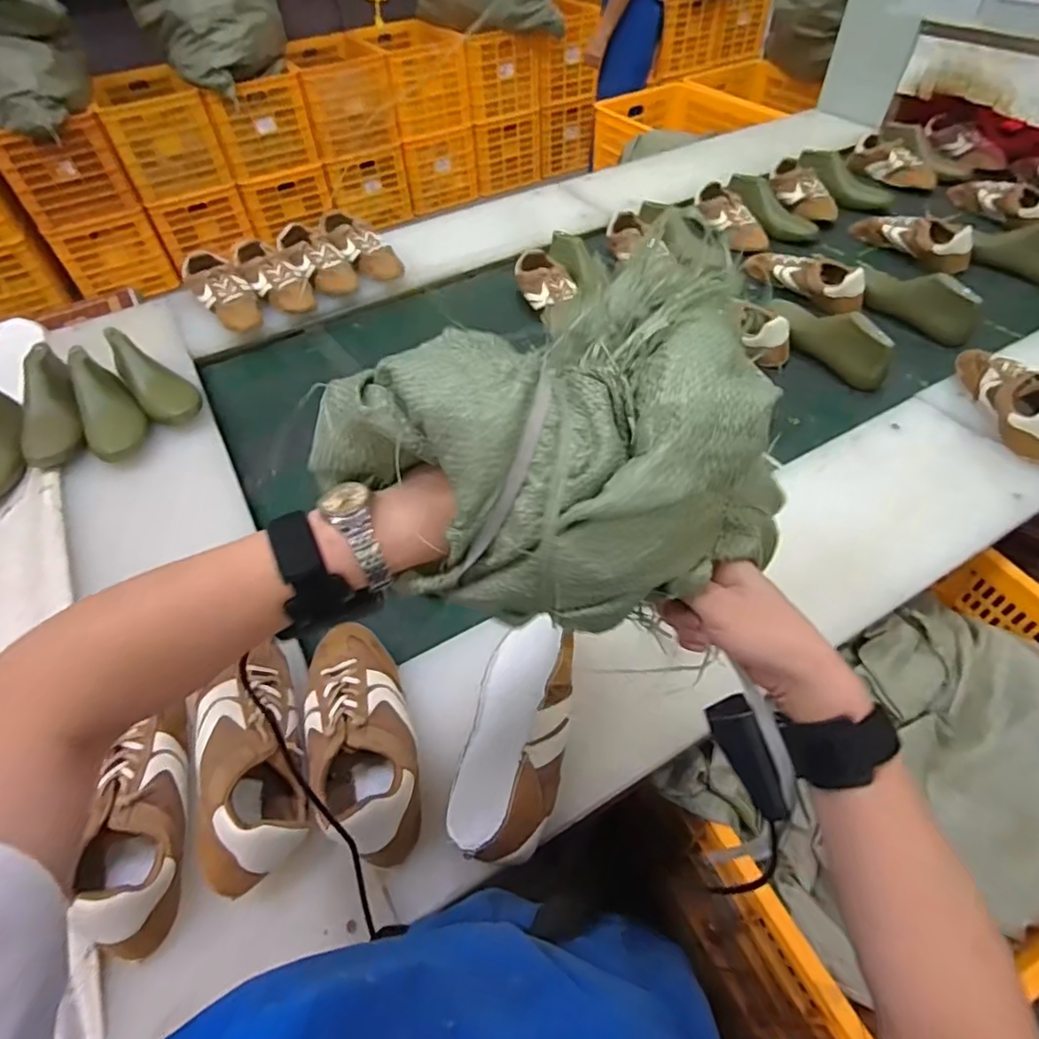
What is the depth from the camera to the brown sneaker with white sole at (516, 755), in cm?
58.8
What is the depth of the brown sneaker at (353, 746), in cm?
59.9
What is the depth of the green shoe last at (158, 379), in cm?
99.3
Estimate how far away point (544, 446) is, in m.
0.267
